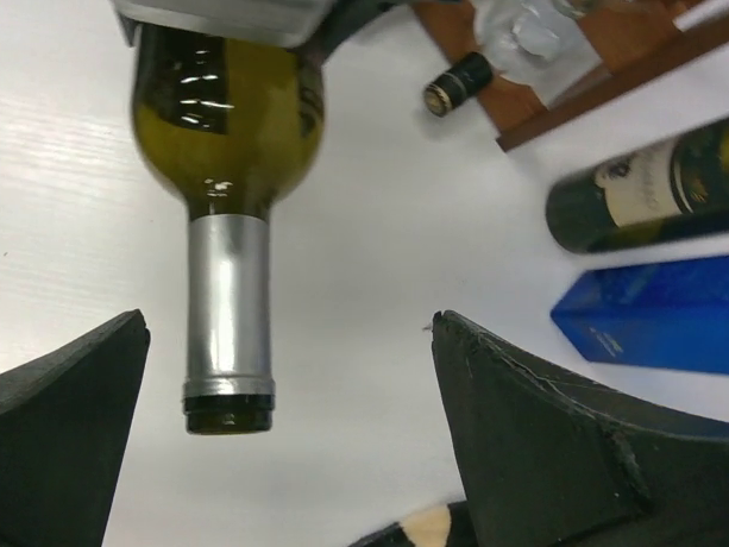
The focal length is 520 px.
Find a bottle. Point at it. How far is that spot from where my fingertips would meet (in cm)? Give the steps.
Where the fingertips would meet: at (287, 321), depth ≈ 15.0 cm
Bottle: at (710, 181), depth ≈ 30.5 cm
Ahead = object depth - fingertip depth = 30.5 - 15.0 = 15.5 cm
Right of the fingertips ≈ 25.1 cm
Down from the fingertips ≈ -6.6 cm
Total distance = sqrt(ahead^2 + right^2 + down^2) = sqrt(15.5^2 + 25.1^2 + (-6.6)^2) = 30.2 cm
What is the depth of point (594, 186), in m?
0.386
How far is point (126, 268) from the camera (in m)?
0.353
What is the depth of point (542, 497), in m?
0.084
